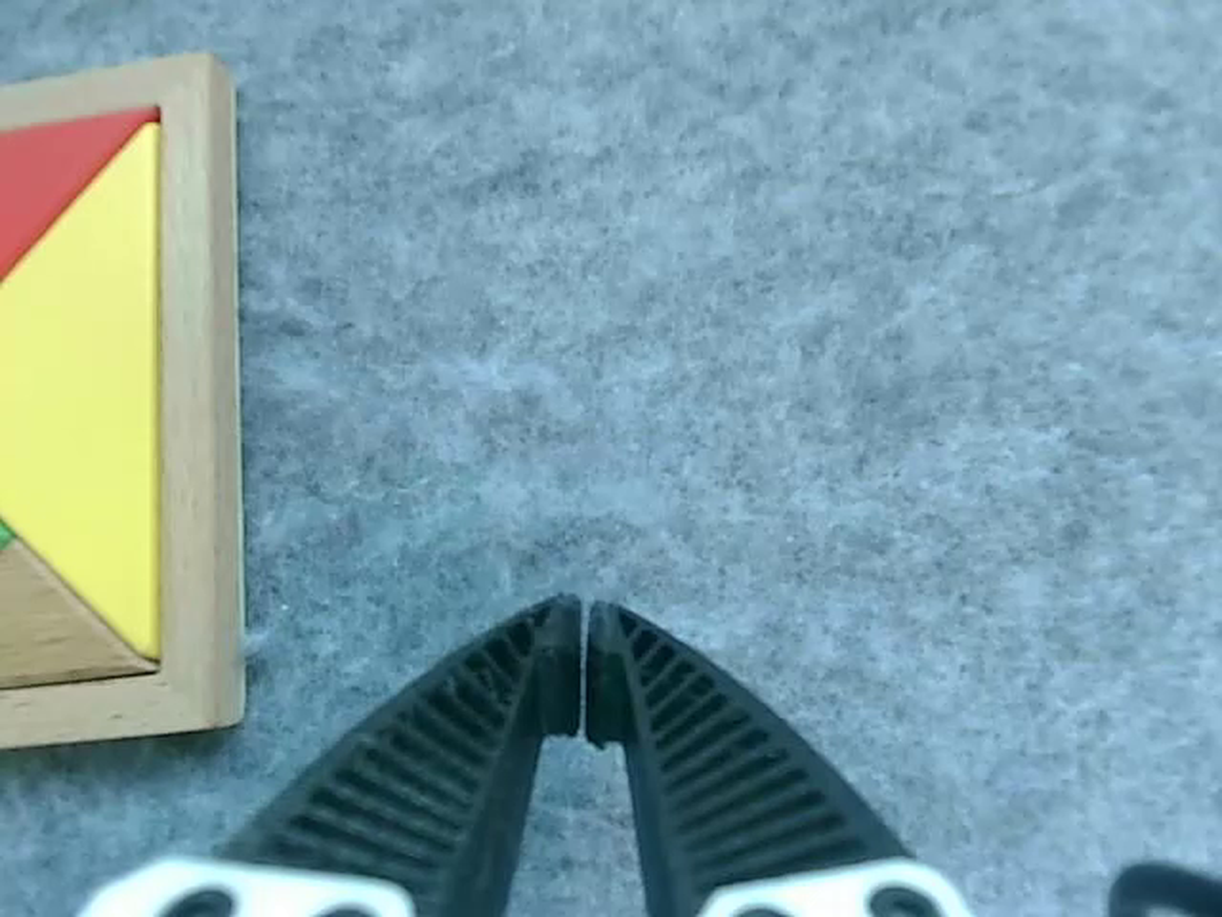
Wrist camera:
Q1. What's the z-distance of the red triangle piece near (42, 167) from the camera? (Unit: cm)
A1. Approx. 15.2 centimeters.

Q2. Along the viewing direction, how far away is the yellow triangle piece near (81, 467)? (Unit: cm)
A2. Approx. 14.1 centimeters.

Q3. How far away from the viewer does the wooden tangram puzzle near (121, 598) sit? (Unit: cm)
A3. Approx. 13.7 centimeters.

